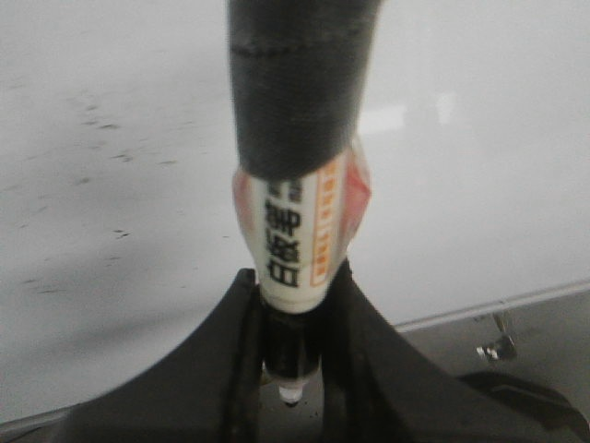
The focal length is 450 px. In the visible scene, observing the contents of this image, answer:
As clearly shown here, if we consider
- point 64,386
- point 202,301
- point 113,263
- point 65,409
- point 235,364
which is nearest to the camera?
point 235,364

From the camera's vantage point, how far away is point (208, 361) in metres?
0.075

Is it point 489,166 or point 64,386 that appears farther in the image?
point 64,386

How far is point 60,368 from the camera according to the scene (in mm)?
311

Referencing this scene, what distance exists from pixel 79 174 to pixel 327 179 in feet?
0.545

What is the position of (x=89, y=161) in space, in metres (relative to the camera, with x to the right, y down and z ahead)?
(-0.091, -0.017, 0.201)

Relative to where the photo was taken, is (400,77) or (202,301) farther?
(202,301)

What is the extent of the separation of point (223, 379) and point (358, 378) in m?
0.024

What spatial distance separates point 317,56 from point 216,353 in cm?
5.1

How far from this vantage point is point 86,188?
0.211 meters

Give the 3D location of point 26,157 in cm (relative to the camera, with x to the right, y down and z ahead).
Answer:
(-11.4, -1.8, 19.3)

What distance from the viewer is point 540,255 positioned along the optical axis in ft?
1.131

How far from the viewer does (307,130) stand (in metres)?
0.067

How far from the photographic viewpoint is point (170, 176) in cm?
21.5

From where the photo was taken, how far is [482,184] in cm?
26.8

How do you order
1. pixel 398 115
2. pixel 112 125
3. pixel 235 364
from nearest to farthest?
pixel 235 364 → pixel 112 125 → pixel 398 115

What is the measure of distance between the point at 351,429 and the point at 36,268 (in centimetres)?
21.8

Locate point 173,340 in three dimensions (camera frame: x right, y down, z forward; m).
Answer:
(-0.085, 0.097, 0.317)

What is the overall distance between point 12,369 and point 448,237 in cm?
30.1

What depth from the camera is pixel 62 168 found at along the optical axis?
201 mm

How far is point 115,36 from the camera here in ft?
0.540

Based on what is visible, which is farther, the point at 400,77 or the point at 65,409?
the point at 65,409

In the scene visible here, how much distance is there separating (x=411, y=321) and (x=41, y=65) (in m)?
0.315
